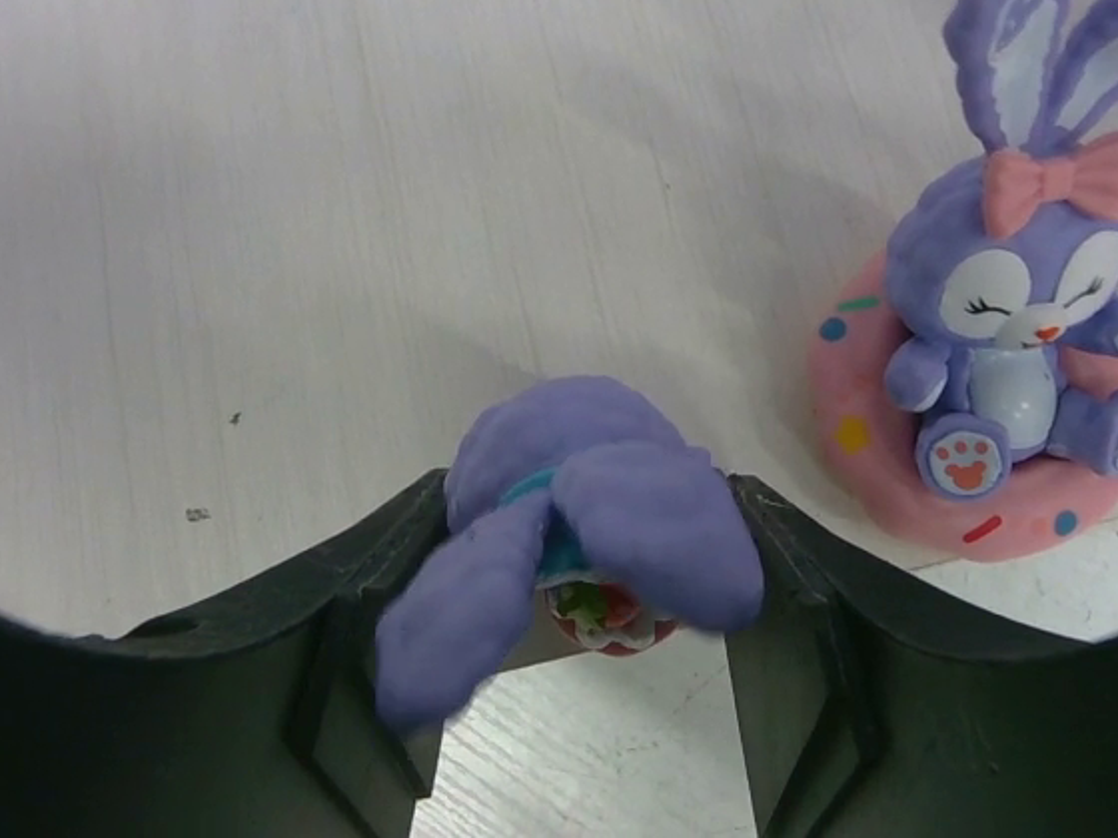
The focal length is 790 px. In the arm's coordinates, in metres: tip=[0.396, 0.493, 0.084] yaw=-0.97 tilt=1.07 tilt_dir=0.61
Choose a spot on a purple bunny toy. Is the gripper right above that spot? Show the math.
Purple bunny toy: pixel (579, 529)
Spot straight below the gripper: (579, 455)
Gap right in the picture ≈ 0.003 m
Gap up in the picture ≈ -0.013 m
Picture right, in the arm's axes = (cos(yaw), sin(yaw)) = (cos(-0.97), sin(-0.97)) = (0.565, -0.825)
Picture up, in the arm's axes = (-sin(yaw), cos(yaw)) = (0.825, 0.565)
Move = gap right * picture right + gap up * picture up = 0.003 * (0.565, -0.825) + (-0.013) * (0.825, 0.565) = (-0.009, -0.010) m
New position = tip + move = (0.396, 0.493) + (-0.009, -0.010) = (0.387, 0.483) m
Distance to move = sqrt((-0.009)^2 + (-0.010)^2) = 0.013 m
Lined up (within 0.02 m)? 0.013 < 0.02, so yes
